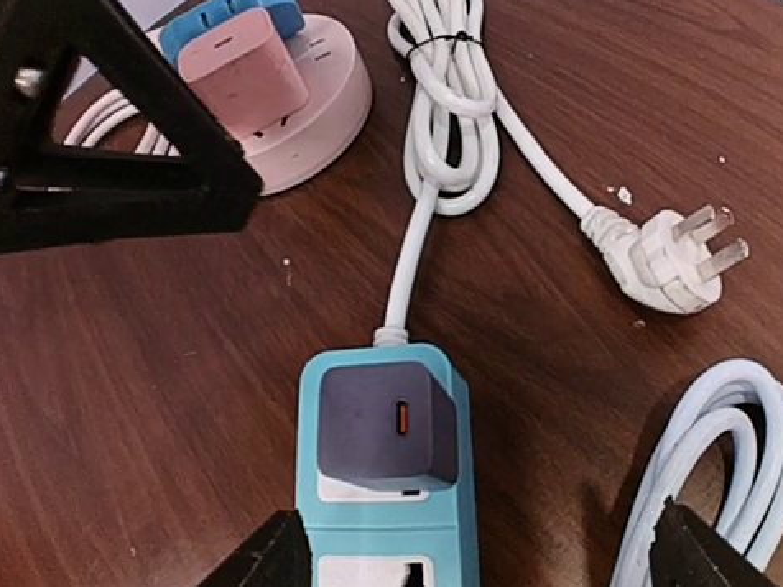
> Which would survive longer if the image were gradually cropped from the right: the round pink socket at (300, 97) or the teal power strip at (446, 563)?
the round pink socket
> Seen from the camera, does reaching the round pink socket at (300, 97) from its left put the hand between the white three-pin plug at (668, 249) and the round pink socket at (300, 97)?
no
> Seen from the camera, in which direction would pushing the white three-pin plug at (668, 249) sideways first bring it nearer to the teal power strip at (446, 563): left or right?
left
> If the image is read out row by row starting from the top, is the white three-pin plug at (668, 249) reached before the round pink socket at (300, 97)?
no
